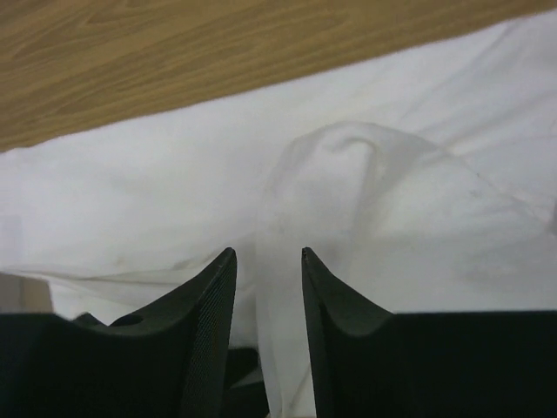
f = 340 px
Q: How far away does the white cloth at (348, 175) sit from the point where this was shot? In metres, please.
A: 0.228
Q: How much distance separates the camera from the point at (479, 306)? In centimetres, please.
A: 20.3
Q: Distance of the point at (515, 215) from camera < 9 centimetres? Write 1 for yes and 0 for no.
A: 0
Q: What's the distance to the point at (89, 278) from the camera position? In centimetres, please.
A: 29.5
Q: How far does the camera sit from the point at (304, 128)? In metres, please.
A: 0.239
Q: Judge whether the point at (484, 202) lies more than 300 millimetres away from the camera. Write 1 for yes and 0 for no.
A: 0
